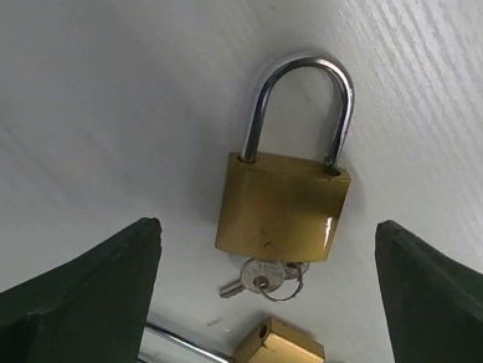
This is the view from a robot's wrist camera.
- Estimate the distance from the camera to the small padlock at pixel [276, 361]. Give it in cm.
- Around 17.9 cm.
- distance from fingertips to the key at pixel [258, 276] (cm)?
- Around 2.4 cm.
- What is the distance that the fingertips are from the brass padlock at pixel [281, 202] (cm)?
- Around 1.0 cm.
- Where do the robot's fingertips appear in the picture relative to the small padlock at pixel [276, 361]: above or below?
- Above.
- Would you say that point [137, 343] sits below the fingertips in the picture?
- Yes.
